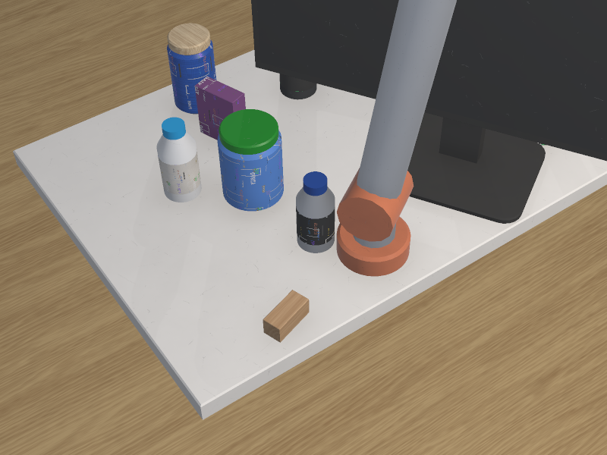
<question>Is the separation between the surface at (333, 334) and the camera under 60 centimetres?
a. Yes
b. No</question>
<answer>b.</answer>
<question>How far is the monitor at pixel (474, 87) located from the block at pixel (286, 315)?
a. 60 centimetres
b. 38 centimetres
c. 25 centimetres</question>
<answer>b.</answer>
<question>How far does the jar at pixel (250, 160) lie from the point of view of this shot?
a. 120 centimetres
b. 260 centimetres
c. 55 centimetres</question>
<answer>a.</answer>
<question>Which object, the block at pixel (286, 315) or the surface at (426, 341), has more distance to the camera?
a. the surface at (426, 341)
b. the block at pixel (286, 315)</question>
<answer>a.</answer>
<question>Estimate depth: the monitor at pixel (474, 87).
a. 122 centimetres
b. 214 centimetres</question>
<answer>a.</answer>
